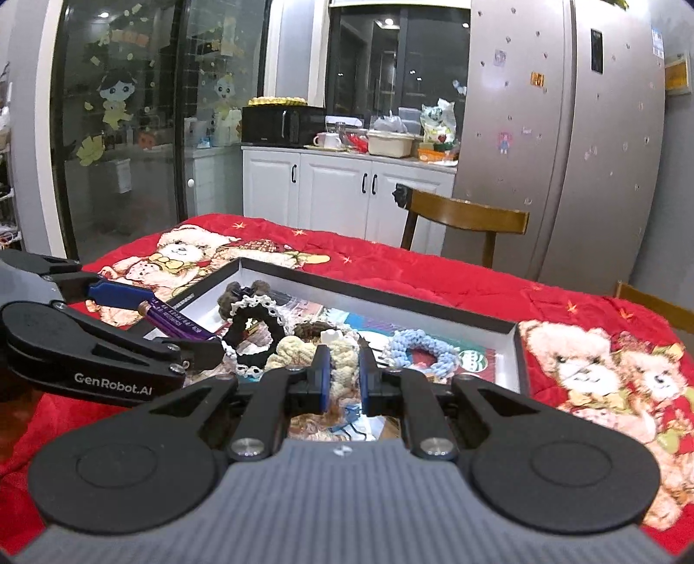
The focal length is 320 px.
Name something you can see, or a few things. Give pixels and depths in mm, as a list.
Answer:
- cream knitted scrunchie [341, 352]: 135 mm
- box floor [472, 360]: 281 mm
- light blue scrunchie [420, 352]: 286 mm

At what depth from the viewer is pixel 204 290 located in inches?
12.79

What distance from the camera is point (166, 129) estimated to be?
1494mm

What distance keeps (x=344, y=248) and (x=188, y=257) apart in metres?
0.249

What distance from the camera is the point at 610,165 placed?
901 millimetres

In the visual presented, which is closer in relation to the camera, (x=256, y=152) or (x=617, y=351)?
(x=617, y=351)

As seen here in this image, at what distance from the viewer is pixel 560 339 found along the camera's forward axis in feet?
1.050

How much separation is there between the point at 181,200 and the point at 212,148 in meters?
0.402

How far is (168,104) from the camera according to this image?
1.426 metres

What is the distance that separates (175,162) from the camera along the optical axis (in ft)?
5.314

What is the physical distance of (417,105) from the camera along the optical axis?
73.13 inches

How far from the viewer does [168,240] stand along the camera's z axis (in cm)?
49.9

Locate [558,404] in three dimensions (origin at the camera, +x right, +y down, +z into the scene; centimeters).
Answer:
(19.8, 11.8, 23.2)

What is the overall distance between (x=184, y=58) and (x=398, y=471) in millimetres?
2045

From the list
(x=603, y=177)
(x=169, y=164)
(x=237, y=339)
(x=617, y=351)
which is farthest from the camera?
(x=169, y=164)

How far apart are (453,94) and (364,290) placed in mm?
1935

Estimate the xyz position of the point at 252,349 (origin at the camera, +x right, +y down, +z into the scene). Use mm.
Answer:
(-81, 66, 276)

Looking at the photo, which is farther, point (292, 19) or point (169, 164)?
point (292, 19)
